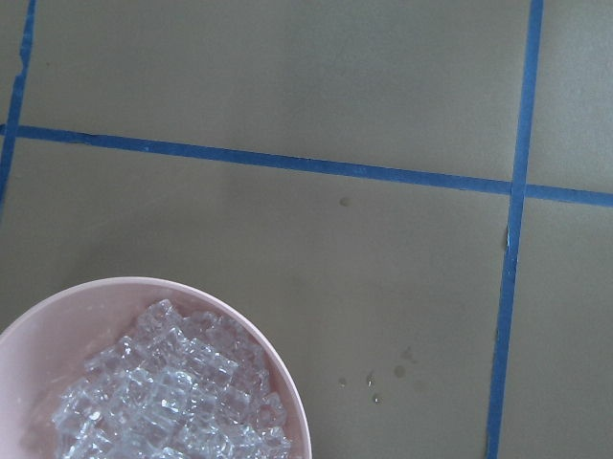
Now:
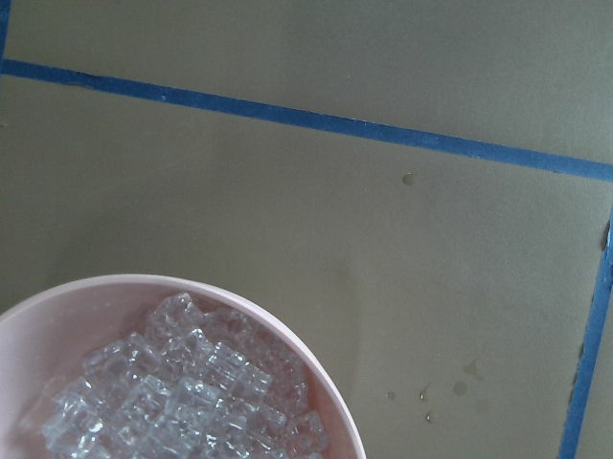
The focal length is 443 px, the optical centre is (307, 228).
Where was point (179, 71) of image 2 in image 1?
[159, 127]
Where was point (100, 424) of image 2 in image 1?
[98, 412]
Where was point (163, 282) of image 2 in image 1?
[145, 282]
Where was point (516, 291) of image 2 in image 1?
[438, 287]
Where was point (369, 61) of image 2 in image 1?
[307, 112]
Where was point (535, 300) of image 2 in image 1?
[454, 294]
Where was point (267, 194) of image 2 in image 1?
[232, 220]
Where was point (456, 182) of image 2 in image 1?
[382, 201]
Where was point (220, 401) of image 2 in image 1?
[196, 385]
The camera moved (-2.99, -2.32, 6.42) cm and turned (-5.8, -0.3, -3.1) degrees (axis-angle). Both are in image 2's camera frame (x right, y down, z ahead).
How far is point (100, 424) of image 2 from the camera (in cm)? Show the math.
Match in image 1: (98, 412)
Lens distortion: small
With the camera's turn undone = (98, 412) rotated by (5.8, 0.3, 3.1) degrees = (100, 350)
Parallax in y = 350 − 424 = -74 px
Pixels from centre = 350 − 228 = 122 px
Depth = (focal length × move down − pixels from centre × move ahead) ÷ parallax = (443 × (-2.32) − 122 × 6.42) ÷ (-74) = (-1027.76 − 783.24) ÷ (-74) = -1811 ÷ (-74) = 24.5 cm
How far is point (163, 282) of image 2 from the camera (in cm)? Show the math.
Match in image 1: (145, 282)
Lens distortion: small
With the camera's turn undone = (145, 282) rotated by (5.8, 0.3, 3.1) degrees = (147, 228)
Parallax in y = 228 − 282 = -54 px
Pixels from centre = 228 − 228 = 0 px
Depth = (focal length × move down − pixels from centre × move ahead) ÷ parallax = (443 × (-2.32) − 0 × 6.42) ÷ (-54) = (-1027.76 − 0) ÷ (-54) = -1027.76 ÷ (-54) = 19.0 cm
